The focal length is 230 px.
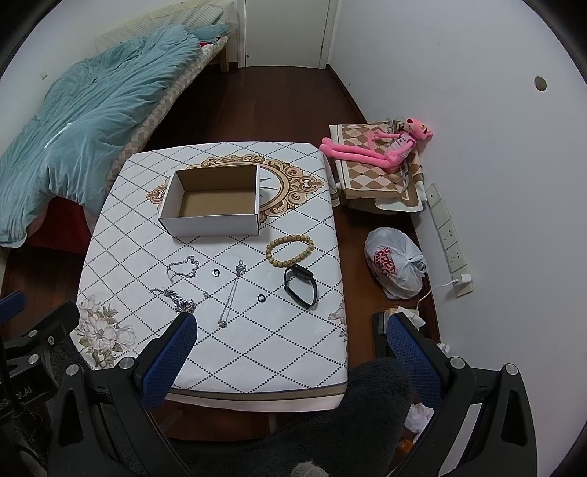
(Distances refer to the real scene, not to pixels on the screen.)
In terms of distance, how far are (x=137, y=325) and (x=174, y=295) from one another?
9.7 centimetres

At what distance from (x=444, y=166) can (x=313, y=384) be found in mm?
818

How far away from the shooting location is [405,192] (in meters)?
0.816

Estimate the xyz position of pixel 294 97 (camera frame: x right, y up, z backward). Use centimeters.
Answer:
(1.7, 118.6, -147.8)

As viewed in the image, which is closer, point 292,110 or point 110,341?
point 110,341

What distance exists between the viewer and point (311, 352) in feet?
1.113

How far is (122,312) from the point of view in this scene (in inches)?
12.98

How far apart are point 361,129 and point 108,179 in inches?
41.24

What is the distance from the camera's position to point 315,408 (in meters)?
0.302

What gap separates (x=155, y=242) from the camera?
15.71 inches

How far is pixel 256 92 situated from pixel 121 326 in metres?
1.831

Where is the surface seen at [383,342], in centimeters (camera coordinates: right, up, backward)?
(33.4, -34.1, -73.6)

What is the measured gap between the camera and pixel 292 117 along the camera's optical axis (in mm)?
1334

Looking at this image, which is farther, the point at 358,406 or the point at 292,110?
the point at 292,110

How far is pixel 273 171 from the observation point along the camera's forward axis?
500 millimetres

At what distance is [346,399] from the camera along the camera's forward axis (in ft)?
0.987

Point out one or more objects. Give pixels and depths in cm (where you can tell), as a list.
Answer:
- plastic bag (396, 262): 71.3 cm
- black wristband (301, 284): 39.0 cm
- wooden bead bracelet (290, 250)
- stuffed pink toy (391, 160): 72.8 cm

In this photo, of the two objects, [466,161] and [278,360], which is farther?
[466,161]
